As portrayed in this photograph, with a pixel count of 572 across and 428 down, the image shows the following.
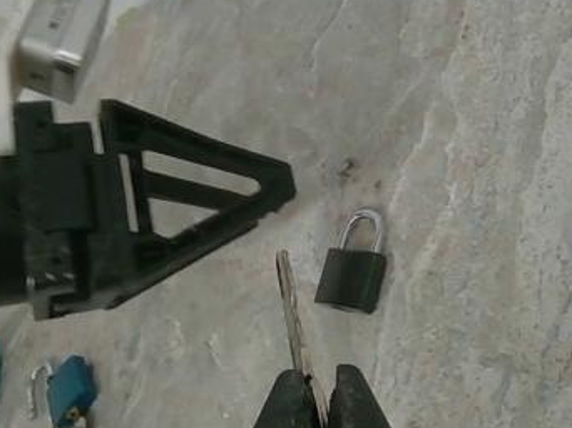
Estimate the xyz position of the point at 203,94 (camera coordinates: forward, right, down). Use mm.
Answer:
(488, -62, -90)

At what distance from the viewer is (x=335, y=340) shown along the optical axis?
317 mm

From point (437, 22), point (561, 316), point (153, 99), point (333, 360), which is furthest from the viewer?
point (153, 99)

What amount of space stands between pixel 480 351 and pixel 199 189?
5.46 inches

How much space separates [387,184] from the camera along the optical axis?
1.084 feet

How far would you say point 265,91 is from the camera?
43.4 cm

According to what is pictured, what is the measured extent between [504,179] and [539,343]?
0.074 m

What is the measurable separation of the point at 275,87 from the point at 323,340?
181 mm

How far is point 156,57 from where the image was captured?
1.859 feet

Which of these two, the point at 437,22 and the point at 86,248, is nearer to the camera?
the point at 86,248

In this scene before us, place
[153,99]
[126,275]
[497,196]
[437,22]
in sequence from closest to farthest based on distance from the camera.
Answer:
1. [126,275]
2. [497,196]
3. [437,22]
4. [153,99]

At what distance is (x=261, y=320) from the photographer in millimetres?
357

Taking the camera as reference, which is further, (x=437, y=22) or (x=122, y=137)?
(x=437, y=22)

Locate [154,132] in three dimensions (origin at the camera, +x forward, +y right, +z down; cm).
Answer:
(23.7, -4.7, -2.9)

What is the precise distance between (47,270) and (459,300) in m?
0.166

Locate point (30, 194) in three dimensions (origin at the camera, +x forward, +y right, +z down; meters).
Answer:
(0.208, -0.080, -0.006)

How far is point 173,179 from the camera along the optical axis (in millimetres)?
297

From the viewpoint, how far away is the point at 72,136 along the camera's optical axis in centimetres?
22.4

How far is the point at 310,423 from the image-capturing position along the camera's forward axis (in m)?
0.083

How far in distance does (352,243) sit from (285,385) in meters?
0.248

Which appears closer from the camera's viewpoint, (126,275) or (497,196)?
(126,275)

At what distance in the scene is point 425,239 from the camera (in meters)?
0.302

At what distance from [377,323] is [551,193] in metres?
0.097
